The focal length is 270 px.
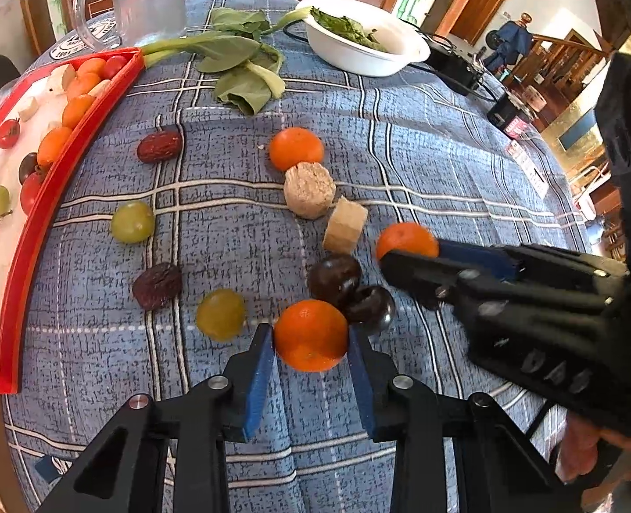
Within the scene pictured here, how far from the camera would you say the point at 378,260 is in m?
0.139

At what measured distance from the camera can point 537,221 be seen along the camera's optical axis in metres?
0.230

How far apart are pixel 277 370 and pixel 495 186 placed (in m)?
0.266

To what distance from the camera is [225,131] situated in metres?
0.165

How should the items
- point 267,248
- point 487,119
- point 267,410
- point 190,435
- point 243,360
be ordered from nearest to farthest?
point 190,435 < point 243,360 < point 267,410 < point 267,248 < point 487,119

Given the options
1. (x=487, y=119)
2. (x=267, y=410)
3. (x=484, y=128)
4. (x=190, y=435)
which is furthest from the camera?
(x=487, y=119)

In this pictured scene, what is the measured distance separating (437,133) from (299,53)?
0.567 ft

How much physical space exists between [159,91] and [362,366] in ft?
0.828

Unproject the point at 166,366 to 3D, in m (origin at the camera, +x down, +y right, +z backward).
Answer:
(0.054, -0.073, -0.111)

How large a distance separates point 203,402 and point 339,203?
111 millimetres

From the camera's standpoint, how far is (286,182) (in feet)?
0.485

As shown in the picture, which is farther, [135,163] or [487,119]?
[487,119]

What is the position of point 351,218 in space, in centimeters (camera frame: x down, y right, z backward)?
(-1.9, 1.8, -13.6)

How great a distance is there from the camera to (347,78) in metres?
0.229

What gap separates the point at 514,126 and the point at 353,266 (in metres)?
0.349

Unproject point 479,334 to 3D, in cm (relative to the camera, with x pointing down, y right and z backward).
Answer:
(2.0, 4.2, -5.8)

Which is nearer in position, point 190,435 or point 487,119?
point 190,435

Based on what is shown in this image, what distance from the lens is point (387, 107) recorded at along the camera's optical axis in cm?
20.9

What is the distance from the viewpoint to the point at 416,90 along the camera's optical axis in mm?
225

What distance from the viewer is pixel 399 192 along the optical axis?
0.593ft

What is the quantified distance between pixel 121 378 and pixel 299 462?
10.1 centimetres

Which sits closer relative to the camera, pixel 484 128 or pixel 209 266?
pixel 209 266

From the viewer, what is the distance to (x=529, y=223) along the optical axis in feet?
0.724
